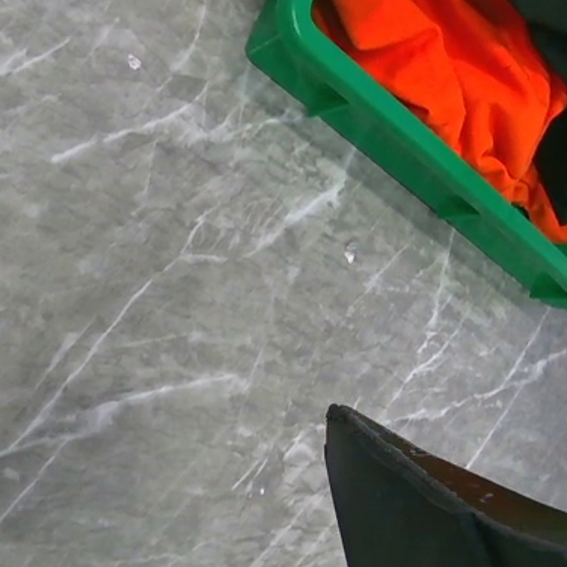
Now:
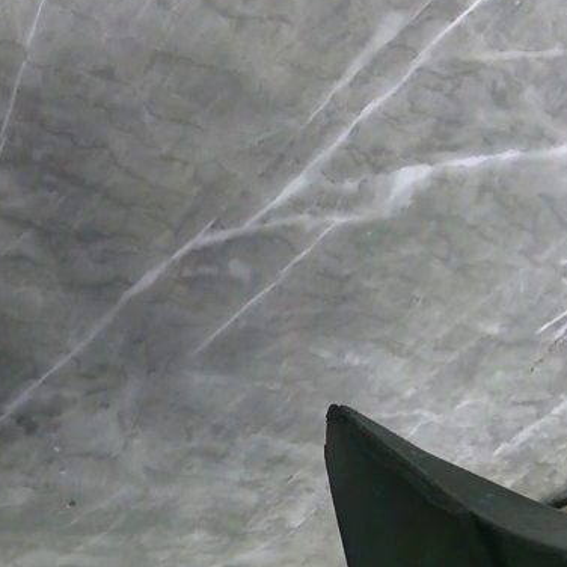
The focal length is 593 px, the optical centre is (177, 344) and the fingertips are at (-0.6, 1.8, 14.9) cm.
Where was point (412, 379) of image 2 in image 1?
[152, 532]
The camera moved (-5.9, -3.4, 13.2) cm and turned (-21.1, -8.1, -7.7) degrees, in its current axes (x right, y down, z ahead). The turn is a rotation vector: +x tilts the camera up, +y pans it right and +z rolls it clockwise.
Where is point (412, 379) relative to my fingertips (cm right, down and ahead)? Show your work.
In image 1: (152, 532)
Lens distortion: small
Without the rotation = (152, 532) rotated by (21.1, 8.1, 7.7) degrees = (226, 309)
Disparity in x = 226 - 412 = -186 px
Pixels from centre = 226 - 177 = 49 px
Depth = (focal length * move right - pixels from centre * move ahead) / disparity = (593 * (-5.9) - 49 * 13.2) / (-186) = (-3498.7 - 646.8) / (-186) = -4145.5 / (-186) = 22.3 cm
Right of the camera = (x - centre x) * depth / focal length = (412 - 177) * 22.3 / 593 = 8.8 cm
Down from the camera = (y - centre y) * depth / focal length = (379 - 344) * 22.3 / 593 = 1.3 cm
Offset = (right, down, depth) - fingertips = (8.8, 1.3, 22.3) - (-0.6, 1.8, 14.9) = (9.4, -0.5, 7.4) cm
Would closing now pinch that exact spot? no
